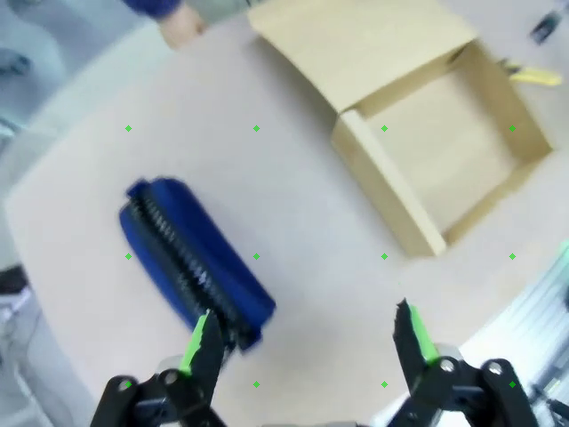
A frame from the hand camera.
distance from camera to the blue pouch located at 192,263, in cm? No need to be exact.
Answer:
28
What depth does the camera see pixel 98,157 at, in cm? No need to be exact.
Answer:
41
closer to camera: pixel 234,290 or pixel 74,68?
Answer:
pixel 234,290
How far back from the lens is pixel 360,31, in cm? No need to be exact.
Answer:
34
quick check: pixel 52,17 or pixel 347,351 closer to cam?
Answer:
pixel 347,351
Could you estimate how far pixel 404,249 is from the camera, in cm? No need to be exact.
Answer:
39
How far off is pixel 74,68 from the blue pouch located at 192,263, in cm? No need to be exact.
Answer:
155
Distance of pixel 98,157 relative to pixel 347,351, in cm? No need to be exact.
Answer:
43
